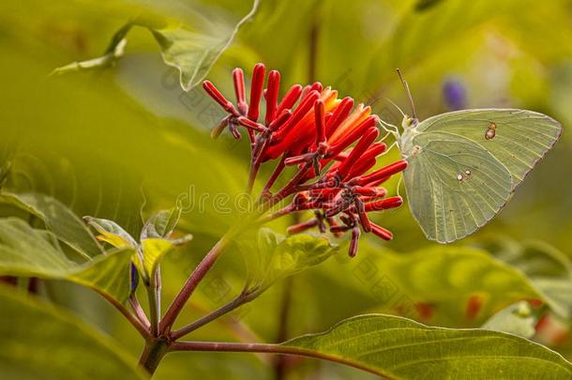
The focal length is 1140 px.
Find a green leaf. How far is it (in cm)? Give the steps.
Position in the image: (280, 257)
Endpoints: (247, 266), (337, 246)
Span in the image = √((337 - 247)² + (266 - 246)²) = 92 px
Actual span ≈ 2.1 cm
Depth = focal length × actual span / span in the image = 1140 × 2.1 / 92 = 26.0 cm
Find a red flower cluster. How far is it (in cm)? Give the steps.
Position in the image: (313, 150)
Endpoints: (233, 75), (392, 235)
Span in the image = √((392 - 233)² + (235 - 75)²) = 226 px
Actual span ≈ 5.1 cm
Depth = focal length × actual span / span in the image = 1140 × 5.1 / 226 = 25.7 cm
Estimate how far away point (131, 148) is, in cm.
17.4
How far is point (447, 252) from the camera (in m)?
0.344
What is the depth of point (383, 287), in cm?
36.6
